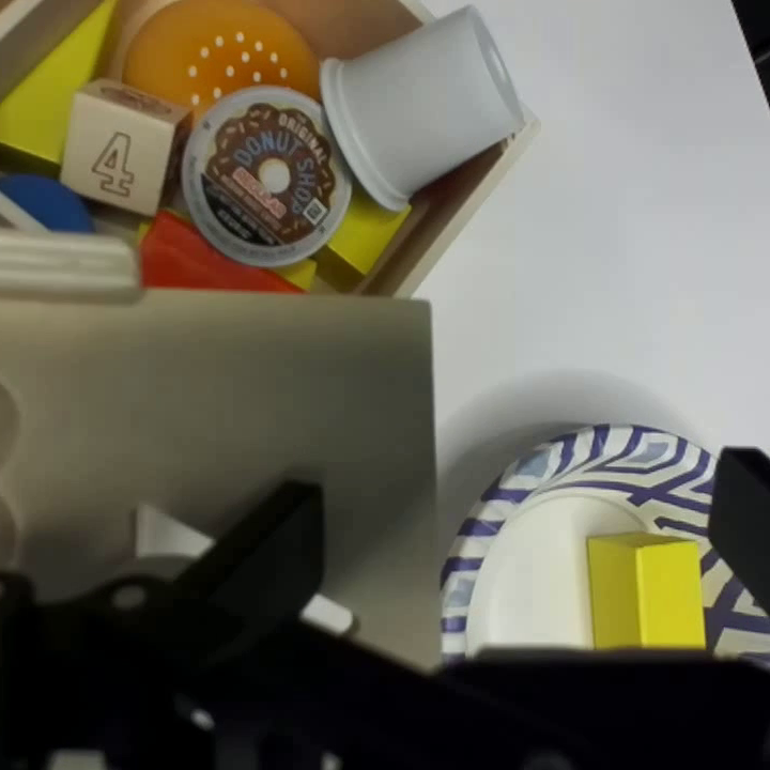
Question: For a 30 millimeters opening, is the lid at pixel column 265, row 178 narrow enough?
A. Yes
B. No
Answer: B. No

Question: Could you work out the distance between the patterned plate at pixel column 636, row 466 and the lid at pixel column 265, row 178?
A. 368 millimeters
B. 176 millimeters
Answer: B. 176 millimeters

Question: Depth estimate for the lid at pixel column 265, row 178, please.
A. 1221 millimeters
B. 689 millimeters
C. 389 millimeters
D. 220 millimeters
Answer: D. 220 millimeters

